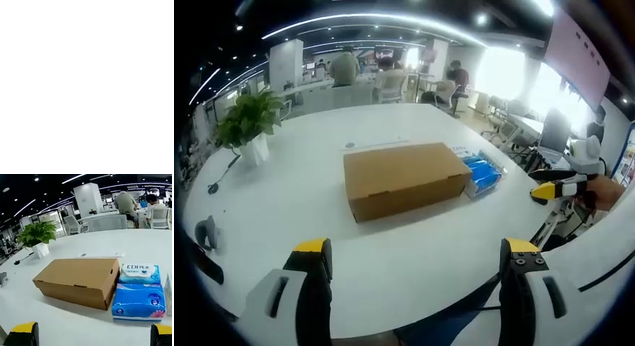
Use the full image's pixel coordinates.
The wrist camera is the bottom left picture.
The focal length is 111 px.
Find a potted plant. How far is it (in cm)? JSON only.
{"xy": [38, 232], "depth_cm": 79.6}
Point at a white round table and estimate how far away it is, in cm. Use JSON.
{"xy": [72, 321], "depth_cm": 31.4}
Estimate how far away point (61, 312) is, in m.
0.35
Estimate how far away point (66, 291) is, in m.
0.34
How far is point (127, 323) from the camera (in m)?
0.26
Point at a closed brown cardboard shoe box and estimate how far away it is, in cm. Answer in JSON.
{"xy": [79, 279], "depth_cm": 31.7}
